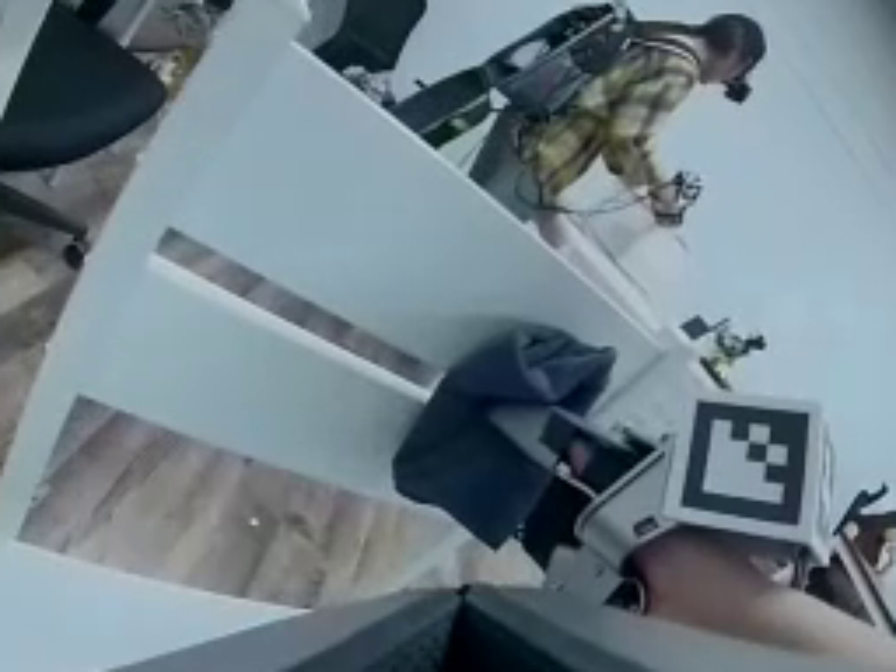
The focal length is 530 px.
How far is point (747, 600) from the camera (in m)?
0.205
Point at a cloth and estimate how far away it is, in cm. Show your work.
Pixel: (460, 467)
Edge pixels: (445, 512), (554, 329)
Span in pixels = √((554 − 445)² + (512 − 329)²) = 213 px
Actual span ≈ 13.6 cm
Distance from the camera = focal length × actual span ÷ span in pixels = 530 × 13.6 ÷ 213 = 33.8 cm
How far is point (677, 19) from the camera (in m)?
2.284
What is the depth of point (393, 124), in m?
0.225
